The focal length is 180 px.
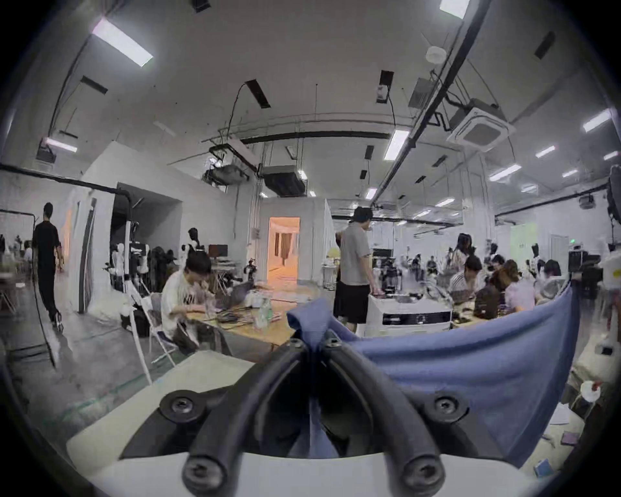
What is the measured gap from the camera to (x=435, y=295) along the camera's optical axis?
1.361 meters

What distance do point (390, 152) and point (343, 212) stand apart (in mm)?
4817

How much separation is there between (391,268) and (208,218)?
484.7 centimetres

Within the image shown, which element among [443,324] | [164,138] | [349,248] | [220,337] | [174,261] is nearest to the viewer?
[443,324]

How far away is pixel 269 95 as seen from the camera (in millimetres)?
3693

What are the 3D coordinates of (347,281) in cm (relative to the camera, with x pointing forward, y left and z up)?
(184.6, -37.6, -32.6)

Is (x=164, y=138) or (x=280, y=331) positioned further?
(x=164, y=138)

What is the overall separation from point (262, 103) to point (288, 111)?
799 millimetres

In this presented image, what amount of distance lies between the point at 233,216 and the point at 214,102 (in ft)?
12.320

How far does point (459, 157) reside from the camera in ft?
15.981

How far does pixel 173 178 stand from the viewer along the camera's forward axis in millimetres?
3429

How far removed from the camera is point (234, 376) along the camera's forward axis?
75.9cm

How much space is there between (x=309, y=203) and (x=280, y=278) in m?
2.822

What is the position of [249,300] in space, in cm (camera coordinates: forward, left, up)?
(142.9, 50.9, -42.6)

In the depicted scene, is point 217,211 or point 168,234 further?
point 217,211

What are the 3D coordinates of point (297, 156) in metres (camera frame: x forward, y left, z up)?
(6.768, 0.552, 3.699)

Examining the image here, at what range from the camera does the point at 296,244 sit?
629.2 cm

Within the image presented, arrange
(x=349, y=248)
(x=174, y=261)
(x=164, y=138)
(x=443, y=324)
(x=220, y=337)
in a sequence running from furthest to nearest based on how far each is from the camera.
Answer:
(x=164, y=138), (x=174, y=261), (x=349, y=248), (x=220, y=337), (x=443, y=324)

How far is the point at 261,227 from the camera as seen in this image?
20.709ft

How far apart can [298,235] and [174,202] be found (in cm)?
398.6

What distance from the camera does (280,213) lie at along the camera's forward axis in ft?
20.728

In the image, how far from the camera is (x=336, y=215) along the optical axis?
27.007 ft

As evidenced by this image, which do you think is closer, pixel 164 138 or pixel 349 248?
pixel 349 248
